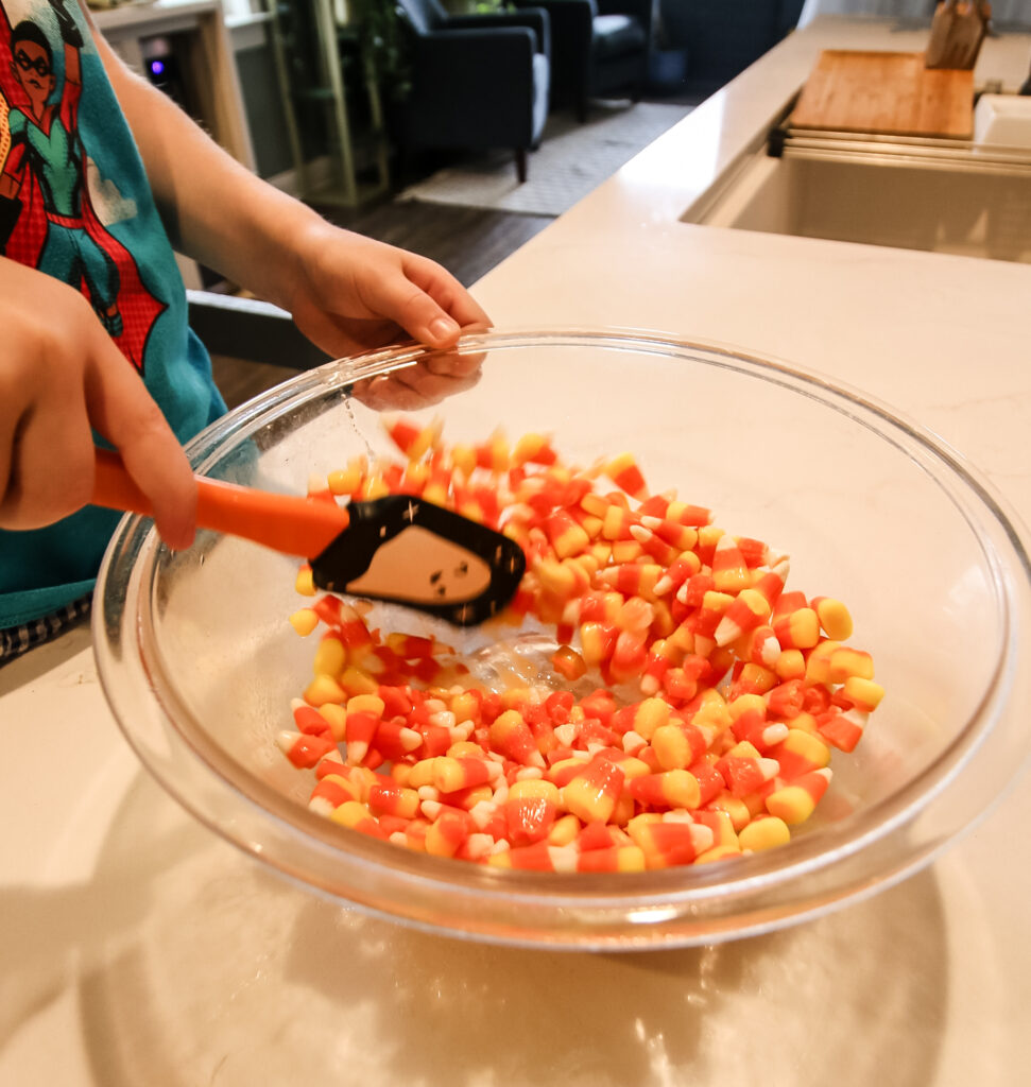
Operator: Tell me the width of the orange spatula handle in the real world. Give it in millimeters.
Robot: 16 mm
Operator: What's the camera depth reading for the orange spatula handle?
A: 646 mm
B: 378 mm
Robot: B: 378 mm
